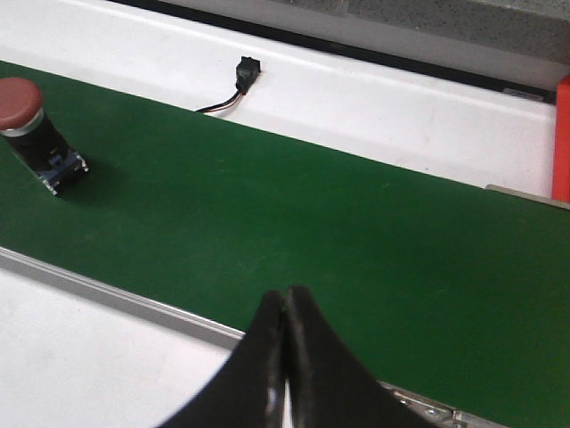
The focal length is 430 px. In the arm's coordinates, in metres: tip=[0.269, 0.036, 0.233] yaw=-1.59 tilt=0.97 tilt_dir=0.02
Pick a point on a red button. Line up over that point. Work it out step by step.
Red button: at (20, 94)
Where the gripper would land: (309, 417)
Offset right in the image ≈ -0.149 m
Offset up in the image ≈ 0.154 m
Image right, in the arm's axes = (cos(yaw), sin(yaw)) = (cos(-1.59), sin(-1.59)) = (-0.019, -1.000)
Image up, in the arm's axes = (-sin(yaw), cos(yaw)) = (1.000, -0.019)
Move = offset right × image right + offset up × image up = -0.149 × (-0.019, -1.000) + 0.154 × (1.000, -0.019) = (0.157, 0.146) m
New position = tip + move = (0.269, 0.036) + (0.157, 0.146) = (0.426, 0.182) m
Distance to move = √(0.157² + 0.146²) = 0.214 m
Lined up already (within 0.02 m)? 0.214 ≥ 0.02, so no
